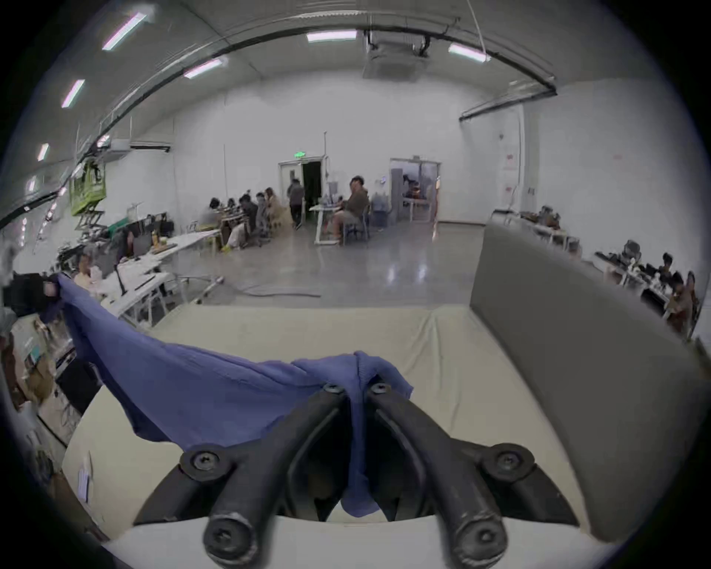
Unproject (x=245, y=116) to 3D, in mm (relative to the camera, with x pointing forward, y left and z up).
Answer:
(4742, 3552, 5410)

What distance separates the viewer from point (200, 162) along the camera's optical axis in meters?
5.206

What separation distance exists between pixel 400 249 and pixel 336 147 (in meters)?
4.070

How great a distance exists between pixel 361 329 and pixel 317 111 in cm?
685.7

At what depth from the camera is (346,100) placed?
4812 mm

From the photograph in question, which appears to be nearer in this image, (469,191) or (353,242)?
(353,242)

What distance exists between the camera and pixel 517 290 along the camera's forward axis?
717 millimetres

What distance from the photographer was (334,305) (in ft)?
7.001

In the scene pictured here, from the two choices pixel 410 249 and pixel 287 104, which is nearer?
pixel 410 249

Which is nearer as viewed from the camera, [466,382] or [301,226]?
[466,382]

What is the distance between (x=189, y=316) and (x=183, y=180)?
7874 mm

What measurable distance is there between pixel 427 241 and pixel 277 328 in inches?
167.59

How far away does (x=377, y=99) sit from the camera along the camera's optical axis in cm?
480.2

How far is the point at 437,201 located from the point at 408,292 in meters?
5.320

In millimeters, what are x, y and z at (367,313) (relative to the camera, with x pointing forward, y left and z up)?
(1130, -66, -157)

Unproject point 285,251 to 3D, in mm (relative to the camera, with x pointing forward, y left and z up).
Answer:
(3884, 1343, 633)

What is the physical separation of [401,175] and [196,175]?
23.383ft

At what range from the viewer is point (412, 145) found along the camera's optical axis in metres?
5.510

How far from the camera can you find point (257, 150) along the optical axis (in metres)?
5.336

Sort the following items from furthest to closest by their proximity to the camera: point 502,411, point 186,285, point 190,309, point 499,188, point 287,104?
point 499,188 → point 287,104 → point 186,285 → point 190,309 → point 502,411

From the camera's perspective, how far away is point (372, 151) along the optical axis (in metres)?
5.608

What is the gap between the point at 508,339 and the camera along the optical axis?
755 mm

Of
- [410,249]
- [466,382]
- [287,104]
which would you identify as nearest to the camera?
[466,382]
